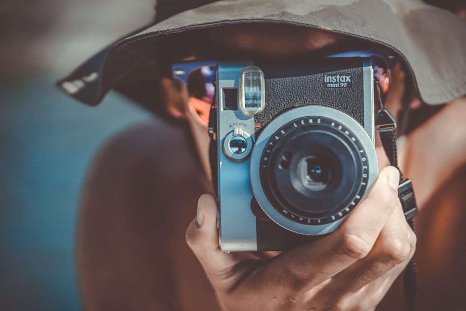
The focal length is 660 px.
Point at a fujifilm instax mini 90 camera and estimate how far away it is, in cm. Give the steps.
Position in the image: (291, 149)
Edge pixels: (253, 250), (326, 58)
Apparent span = √((326 - 253)² + (250 - 58)²) = 205 px
Actual span ≈ 12.0 cm
Distance from the camera = focal length · actual span / apparent span = 660 · 12.0 / 205 = 38.6 cm
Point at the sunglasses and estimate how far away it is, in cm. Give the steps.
Position in the image: (207, 71)
Edge pixels: (173, 76), (397, 56)
Apparent span = √((397 - 173)² + (76 - 56)²) = 225 px
Actual span ≈ 14.2 cm
Distance from the camera = focal length · actual span / apparent span = 660 · 14.2 / 225 = 41.7 cm
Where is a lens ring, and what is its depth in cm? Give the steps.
Position in the image: (298, 121)
Edge pixels: (274, 220), (344, 113)
Apparent span = √((344 - 274)² + (220 - 113)²) = 128 px
Actual span ≈ 7.3 cm
Distance from the camera = focal length · actual span / apparent span = 660 · 7.3 / 128 = 37.6 cm
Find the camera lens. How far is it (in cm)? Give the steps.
Position in the image: (311, 169)
Edge pixels: (261, 169), (362, 170)
Apparent span = √((362 - 261)² + (170 - 169)²) = 101 px
Actual span ≈ 5.7 cm
Distance from the camera = focal length · actual span / apparent span = 660 · 5.7 / 101 = 37.2 cm
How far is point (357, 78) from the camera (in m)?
0.391
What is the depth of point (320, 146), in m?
0.371
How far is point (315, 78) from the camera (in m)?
0.391
